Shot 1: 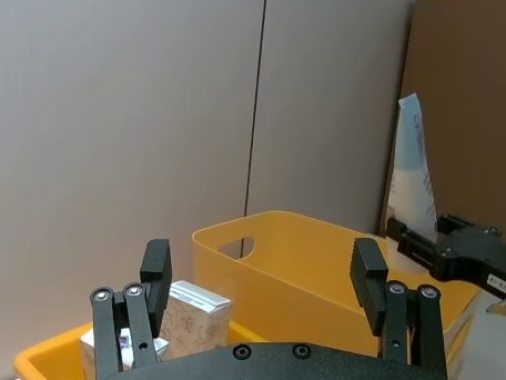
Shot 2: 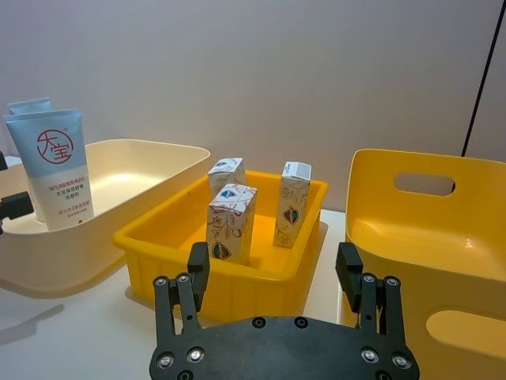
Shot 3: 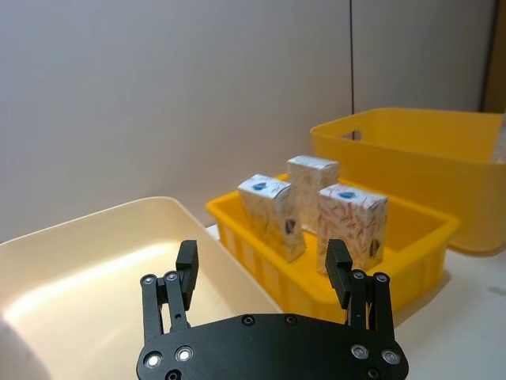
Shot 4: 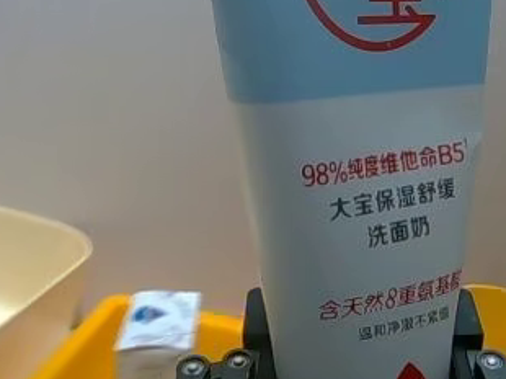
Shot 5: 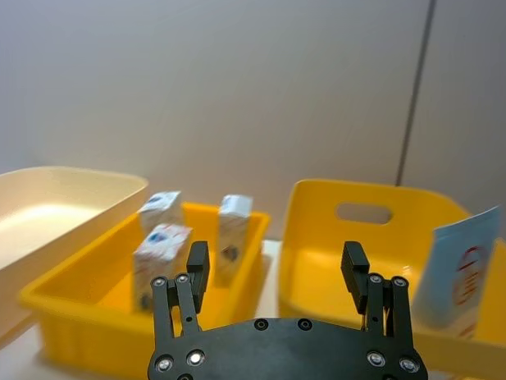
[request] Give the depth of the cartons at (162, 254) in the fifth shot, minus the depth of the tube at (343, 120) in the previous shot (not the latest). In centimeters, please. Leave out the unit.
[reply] 14.1
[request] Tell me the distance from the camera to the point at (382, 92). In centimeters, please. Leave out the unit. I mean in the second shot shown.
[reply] 44.3
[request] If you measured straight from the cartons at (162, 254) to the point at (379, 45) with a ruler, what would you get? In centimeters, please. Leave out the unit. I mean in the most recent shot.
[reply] 37.1
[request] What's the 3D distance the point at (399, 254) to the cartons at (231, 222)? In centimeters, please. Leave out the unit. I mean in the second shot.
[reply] 25.8
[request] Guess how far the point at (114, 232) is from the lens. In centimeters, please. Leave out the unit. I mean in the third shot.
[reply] 43.2
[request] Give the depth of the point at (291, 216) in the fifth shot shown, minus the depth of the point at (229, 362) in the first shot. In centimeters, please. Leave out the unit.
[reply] 26.1
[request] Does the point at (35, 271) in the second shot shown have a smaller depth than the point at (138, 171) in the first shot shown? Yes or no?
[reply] yes
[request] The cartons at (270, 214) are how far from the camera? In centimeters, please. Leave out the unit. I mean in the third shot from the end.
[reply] 35.2
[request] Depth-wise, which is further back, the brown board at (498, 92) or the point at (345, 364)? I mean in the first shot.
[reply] brown board at (498, 92)
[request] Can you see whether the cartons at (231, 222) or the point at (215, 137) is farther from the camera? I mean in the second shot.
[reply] point at (215, 137)
